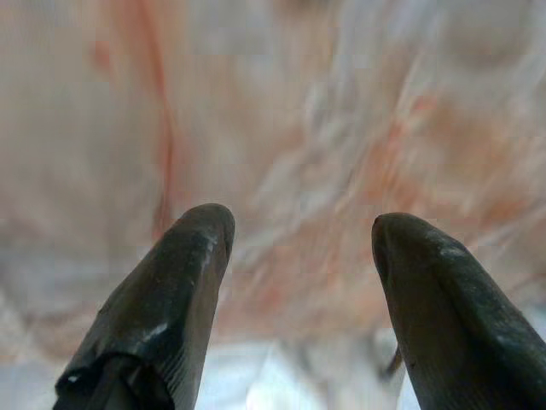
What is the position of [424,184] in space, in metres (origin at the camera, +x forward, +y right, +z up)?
(0.287, 0.132, 0.012)

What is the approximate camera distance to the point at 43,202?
22.4cm

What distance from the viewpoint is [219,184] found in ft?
0.79

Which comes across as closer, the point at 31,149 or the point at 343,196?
the point at 31,149

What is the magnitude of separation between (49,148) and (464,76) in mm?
245

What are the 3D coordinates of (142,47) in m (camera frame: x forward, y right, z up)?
(0.157, -0.058, 0.070)

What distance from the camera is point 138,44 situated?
0.16 metres

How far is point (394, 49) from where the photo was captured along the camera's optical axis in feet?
0.59

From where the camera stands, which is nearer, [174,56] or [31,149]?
[174,56]

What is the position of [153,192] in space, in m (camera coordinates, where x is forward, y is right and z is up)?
(0.235, -0.079, 0.005)

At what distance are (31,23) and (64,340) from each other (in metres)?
0.41

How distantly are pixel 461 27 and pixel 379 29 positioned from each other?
0.05 metres

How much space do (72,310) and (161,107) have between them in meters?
0.28

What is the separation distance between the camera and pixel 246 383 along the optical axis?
0.75 metres

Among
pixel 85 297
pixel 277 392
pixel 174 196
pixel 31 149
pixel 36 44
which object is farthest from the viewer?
pixel 277 392

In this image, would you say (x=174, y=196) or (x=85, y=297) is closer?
(x=174, y=196)

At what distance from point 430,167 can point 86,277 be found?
31.1 cm

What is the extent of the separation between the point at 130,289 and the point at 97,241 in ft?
0.78

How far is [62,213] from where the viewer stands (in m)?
0.24

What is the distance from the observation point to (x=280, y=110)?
0.653ft

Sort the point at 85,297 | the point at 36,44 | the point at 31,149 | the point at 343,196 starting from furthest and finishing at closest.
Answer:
the point at 85,297, the point at 343,196, the point at 31,149, the point at 36,44

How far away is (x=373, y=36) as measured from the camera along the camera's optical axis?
173 mm

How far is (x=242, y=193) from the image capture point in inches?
9.93
